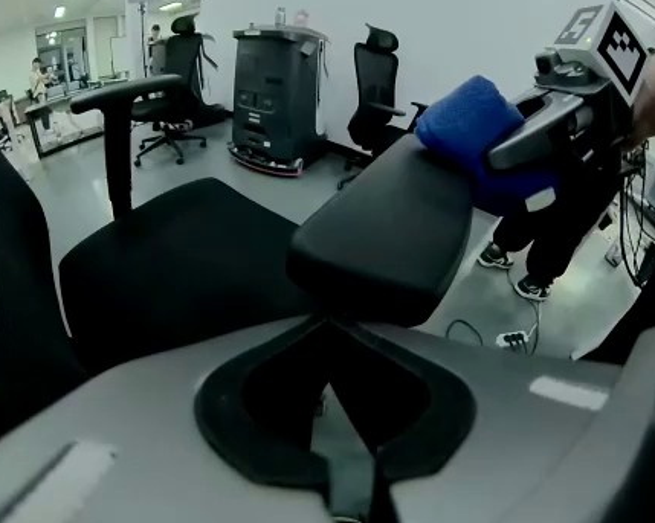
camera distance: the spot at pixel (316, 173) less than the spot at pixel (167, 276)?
no
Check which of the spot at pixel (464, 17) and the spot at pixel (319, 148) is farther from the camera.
spot at pixel (319, 148)
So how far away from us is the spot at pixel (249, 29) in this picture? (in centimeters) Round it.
94
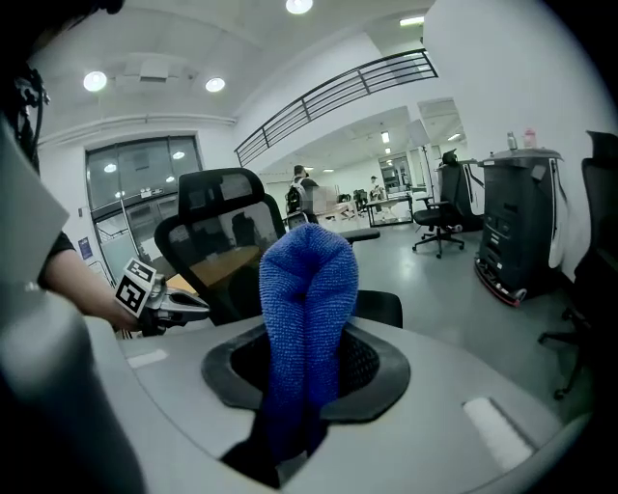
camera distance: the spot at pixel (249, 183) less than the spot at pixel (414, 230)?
yes
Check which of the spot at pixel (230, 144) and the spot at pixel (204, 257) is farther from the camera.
spot at pixel (230, 144)
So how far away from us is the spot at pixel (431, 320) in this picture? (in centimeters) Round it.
80
